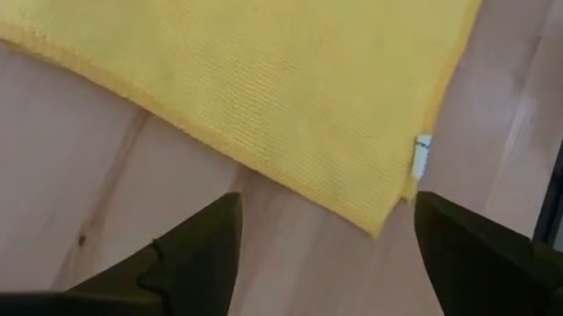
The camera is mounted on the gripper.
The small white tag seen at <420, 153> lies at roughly 19.9 cm from the camera.
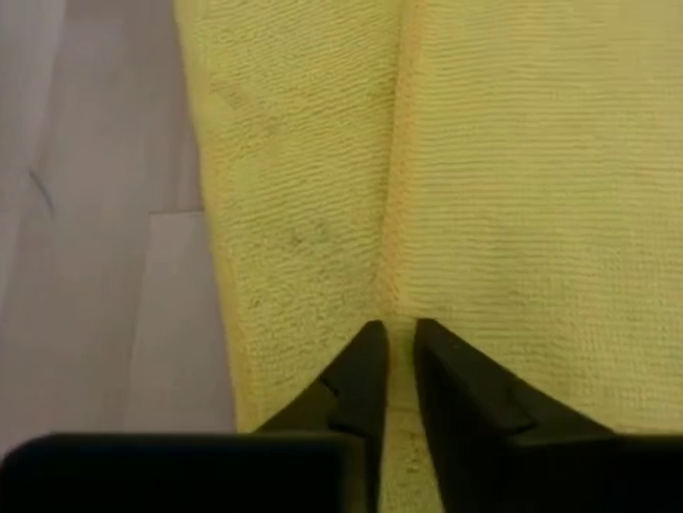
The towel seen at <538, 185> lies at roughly 11.5 cm from the camera.
